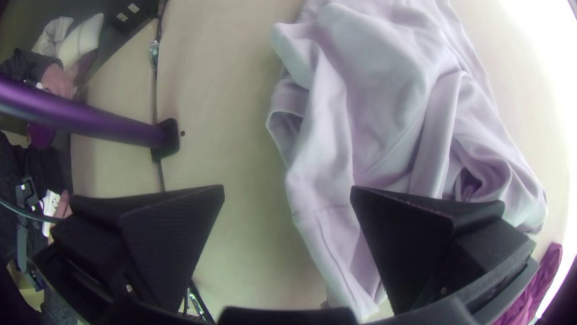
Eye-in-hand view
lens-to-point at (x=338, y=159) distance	14 cm
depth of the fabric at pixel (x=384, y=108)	14 cm
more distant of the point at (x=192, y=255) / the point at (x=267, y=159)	The point at (x=267, y=159)
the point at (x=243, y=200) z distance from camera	20 cm
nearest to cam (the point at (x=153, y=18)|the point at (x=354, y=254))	The point at (x=354, y=254)
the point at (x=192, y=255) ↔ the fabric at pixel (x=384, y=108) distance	15 cm
